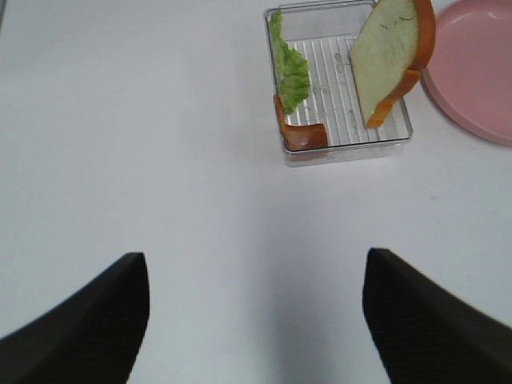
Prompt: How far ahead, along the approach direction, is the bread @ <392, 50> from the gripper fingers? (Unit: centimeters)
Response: ~30.3 cm

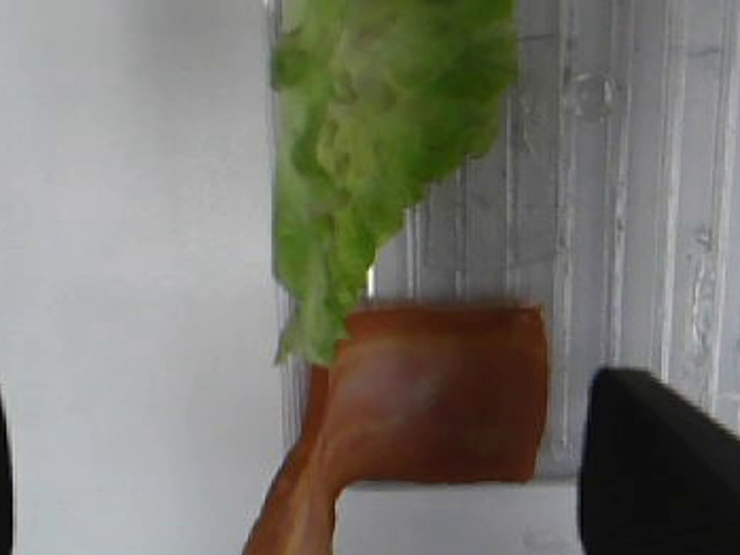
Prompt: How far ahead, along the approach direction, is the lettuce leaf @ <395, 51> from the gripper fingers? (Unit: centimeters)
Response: ~10.6 cm

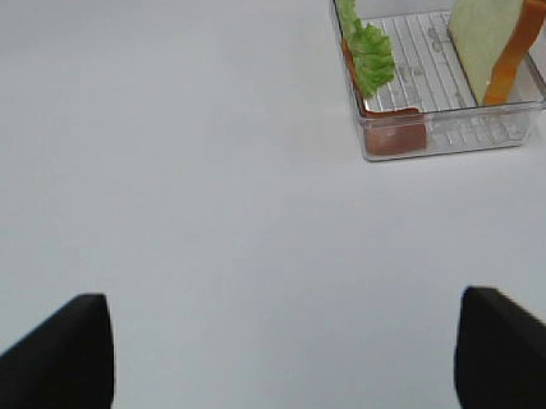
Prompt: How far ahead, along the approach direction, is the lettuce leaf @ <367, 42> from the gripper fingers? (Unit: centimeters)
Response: ~38.9 cm

